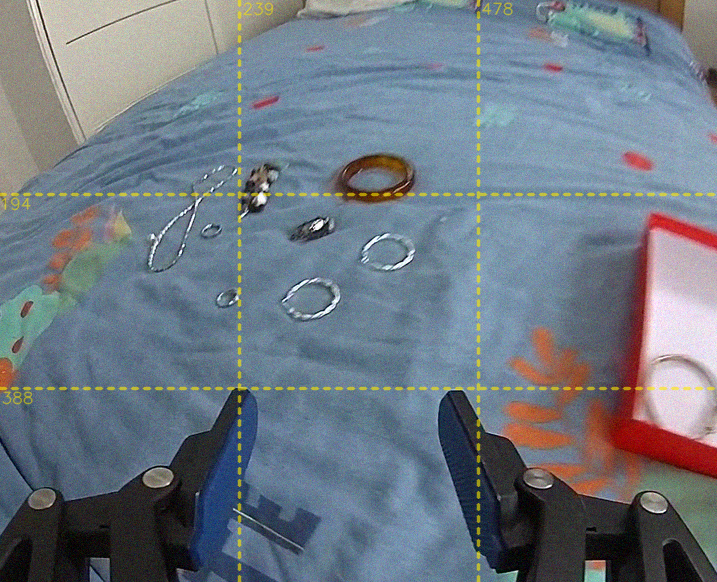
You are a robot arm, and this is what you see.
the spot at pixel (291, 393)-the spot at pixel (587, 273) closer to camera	The spot at pixel (291, 393).
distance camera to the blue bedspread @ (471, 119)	50 centimeters.
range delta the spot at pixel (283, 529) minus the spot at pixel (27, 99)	-80 centimeters.
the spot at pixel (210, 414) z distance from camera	25 centimeters.
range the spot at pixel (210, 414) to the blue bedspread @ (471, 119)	47 centimeters.
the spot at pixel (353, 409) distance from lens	24 centimeters.
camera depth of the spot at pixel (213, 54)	142 centimeters.
